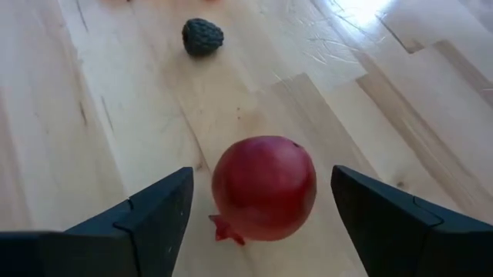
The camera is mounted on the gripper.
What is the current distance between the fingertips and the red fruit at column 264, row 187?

1.2 centimeters.

